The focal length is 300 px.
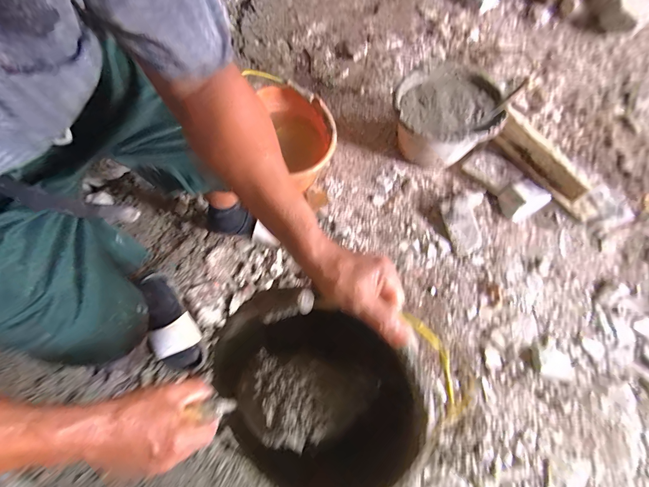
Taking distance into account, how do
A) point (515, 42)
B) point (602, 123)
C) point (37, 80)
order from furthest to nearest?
point (515, 42), point (602, 123), point (37, 80)

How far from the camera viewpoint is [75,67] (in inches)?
9.18

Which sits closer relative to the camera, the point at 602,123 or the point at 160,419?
the point at 160,419

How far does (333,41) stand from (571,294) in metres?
1.158

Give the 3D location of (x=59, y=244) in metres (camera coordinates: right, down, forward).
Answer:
(-0.345, 0.001, 0.396)

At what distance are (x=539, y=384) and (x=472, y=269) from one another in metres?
0.306

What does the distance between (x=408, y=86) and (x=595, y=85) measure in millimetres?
737

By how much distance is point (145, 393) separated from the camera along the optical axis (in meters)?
0.296

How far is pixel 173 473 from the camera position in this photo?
2.025ft

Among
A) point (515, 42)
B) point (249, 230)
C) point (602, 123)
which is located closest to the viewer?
point (249, 230)

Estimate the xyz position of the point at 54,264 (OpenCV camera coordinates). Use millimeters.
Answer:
(-344, 27, 387)

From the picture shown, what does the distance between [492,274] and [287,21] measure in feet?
3.925

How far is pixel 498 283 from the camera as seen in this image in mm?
809

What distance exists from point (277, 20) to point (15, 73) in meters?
1.254

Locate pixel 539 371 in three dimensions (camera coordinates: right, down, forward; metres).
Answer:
(0.522, 0.310, 0.738)

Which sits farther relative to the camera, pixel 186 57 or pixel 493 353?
pixel 493 353

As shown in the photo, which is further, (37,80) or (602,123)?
(602,123)

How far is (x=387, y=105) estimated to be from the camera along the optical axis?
103.5 cm

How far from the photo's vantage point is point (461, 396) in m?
0.718

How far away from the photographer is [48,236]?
1.272 ft

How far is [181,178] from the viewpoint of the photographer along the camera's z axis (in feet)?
1.879

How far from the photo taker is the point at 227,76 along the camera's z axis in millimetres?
278

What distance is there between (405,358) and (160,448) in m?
0.240
